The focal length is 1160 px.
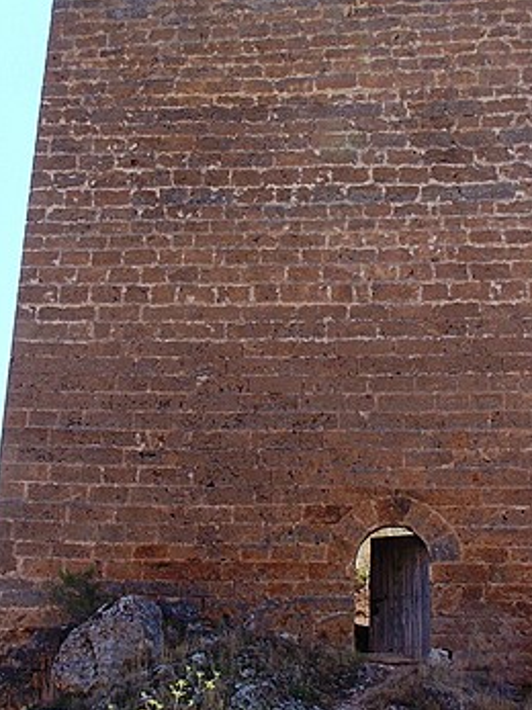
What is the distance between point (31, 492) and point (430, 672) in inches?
131

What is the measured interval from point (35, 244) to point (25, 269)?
0.76 feet

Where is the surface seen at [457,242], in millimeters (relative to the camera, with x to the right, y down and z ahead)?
(1526, -898, 9190)

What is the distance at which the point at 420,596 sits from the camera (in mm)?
9611

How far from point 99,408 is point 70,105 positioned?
9.15ft

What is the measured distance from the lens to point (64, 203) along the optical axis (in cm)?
978

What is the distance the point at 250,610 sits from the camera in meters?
8.59

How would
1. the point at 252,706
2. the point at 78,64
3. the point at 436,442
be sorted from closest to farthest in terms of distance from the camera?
1. the point at 252,706
2. the point at 436,442
3. the point at 78,64

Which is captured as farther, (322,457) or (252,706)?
(322,457)

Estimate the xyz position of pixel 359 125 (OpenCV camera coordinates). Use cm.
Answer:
(78, -191, 963)

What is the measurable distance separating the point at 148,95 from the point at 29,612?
445 centimetres

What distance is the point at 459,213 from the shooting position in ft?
30.4

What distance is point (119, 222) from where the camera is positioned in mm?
9657

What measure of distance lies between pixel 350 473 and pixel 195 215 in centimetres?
254

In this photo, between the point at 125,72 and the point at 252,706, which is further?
the point at 125,72

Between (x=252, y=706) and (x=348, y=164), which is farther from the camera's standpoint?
(x=348, y=164)

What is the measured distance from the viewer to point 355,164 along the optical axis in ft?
31.2

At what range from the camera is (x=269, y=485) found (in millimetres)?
8807

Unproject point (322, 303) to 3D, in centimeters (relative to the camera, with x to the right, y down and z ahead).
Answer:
(45, -41, 920)

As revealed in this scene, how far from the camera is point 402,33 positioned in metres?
9.84

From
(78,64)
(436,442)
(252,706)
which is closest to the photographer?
(252,706)

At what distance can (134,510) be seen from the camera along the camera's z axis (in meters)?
8.90

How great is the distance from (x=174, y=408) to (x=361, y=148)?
8.68 feet
